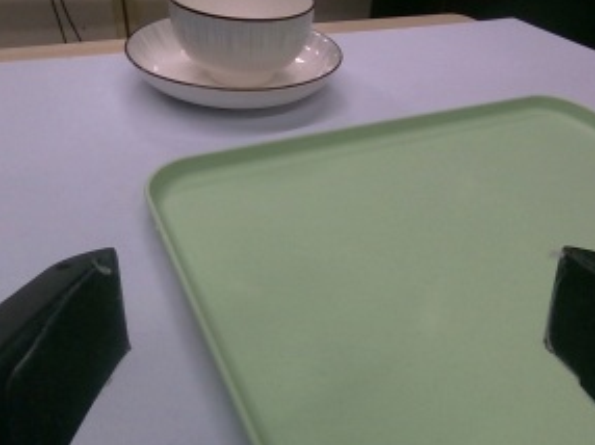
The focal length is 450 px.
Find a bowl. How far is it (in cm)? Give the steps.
Pixel: (242, 23)
Edge pixels: (175, 36), (306, 36)
Size in the image = 306 - 175 = 131 px
Physical size ≈ 9.9 cm
Depth = focal length × physical size / size in the image = 450 × 9.9 / 131 = 34.0 cm
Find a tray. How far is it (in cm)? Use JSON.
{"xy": [365, 240], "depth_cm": 25.1}
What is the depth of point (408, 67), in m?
0.465
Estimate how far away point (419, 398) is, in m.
0.183
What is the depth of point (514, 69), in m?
0.491
